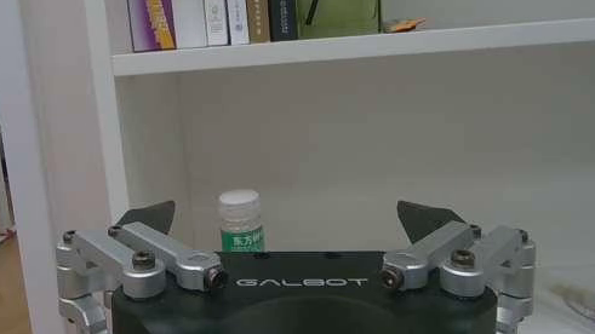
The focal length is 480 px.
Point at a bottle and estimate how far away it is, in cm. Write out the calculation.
Position in the image: (240, 206)
Endpoints: (221, 223), (259, 219)
Size in pixels = √((259 − 221)² + (223 − 219)²) = 38 px
Physical size ≈ 3.6 cm
Distance from the camera = focal length × physical size ÷ size in pixels = 480 × 3.6 ÷ 38 = 45.5 cm
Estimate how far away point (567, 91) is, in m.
0.63
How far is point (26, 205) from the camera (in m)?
0.69
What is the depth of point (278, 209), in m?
0.67
